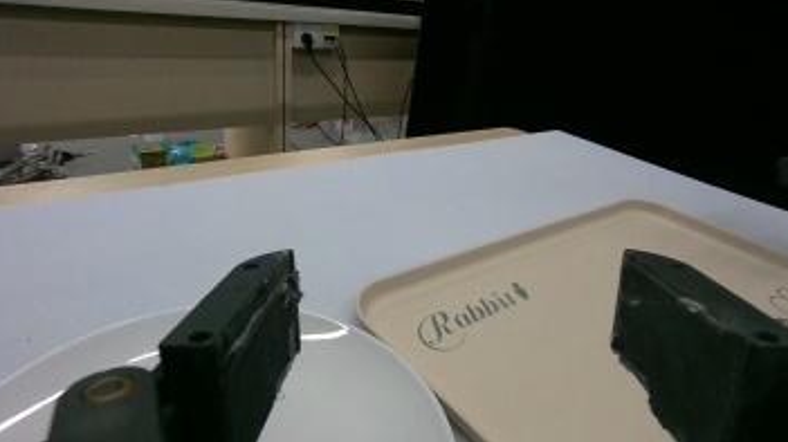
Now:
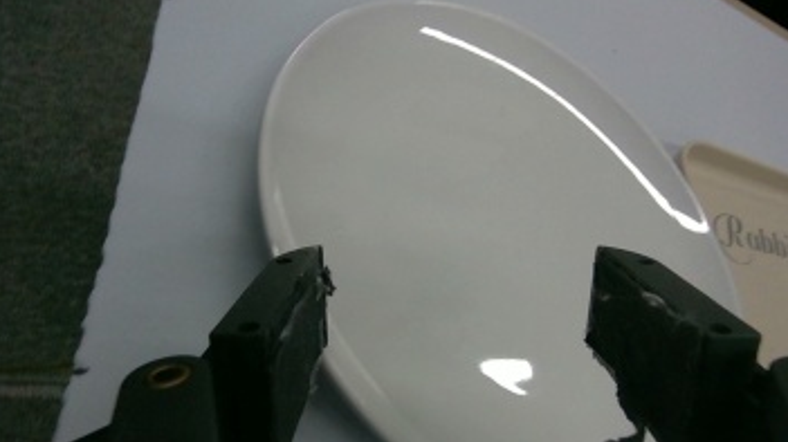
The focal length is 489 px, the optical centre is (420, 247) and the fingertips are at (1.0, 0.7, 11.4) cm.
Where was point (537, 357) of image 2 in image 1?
out of view
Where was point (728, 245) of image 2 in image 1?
[438, 340]
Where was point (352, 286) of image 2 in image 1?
out of view
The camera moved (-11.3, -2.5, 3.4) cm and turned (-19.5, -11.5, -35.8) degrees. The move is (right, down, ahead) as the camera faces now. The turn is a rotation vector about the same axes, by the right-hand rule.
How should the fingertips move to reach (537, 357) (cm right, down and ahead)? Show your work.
In image 1: out of view, so can't triangulate
Depth ≈ 17.1 cm
Right of the camera = (x - centre x) × depth / focal length = (537 - 420) × 17.1 / 489 = 4.1 cm
Down from the camera = (y - centre y) × depth / focal length = (357 - 247) × 17.1 / 489 = 3.8 cm
From the fingertips = (right, down, depth) - fingertips = (4.1, 3.8, 17.1) - (1.0, 0.7, 11.4) = (3.1, 3.1, 5.7) cm
If I closed now, would that point be between the fingertips? no
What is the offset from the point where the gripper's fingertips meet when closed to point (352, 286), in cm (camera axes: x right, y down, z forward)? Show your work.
In image 1: out of view, so can't triangulate
Depth ≈ 14.8 cm
Right of the camera = (x - centre x) × depth / focal length = (352 - 420) × 14.8 / 489 = -2.1 cm
Down from the camera = (y - centre y) × depth / focal length = (286 - 247) × 14.8 / 489 = 1.2 cm
From the fingertips = (right, down, depth) - fingertips = (-2.1, 1.2, 14.8) - (1.0, 0.7, 11.4) = (-3.1, 0.5, 3.4) cm
If I closed now, would that point be between the fingertips? no
